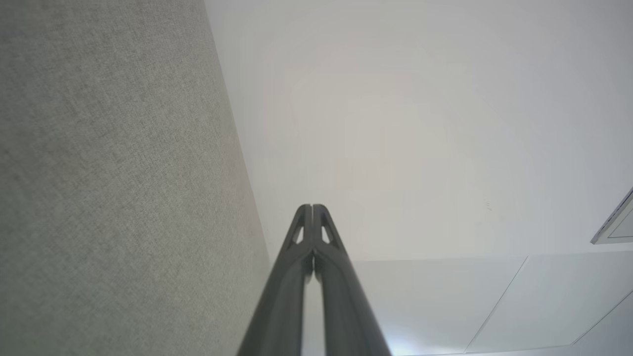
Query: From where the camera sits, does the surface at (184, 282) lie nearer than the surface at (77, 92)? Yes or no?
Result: no
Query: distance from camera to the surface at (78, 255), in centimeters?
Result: roughly 13.0cm
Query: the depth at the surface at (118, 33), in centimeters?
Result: roughly 16.0cm
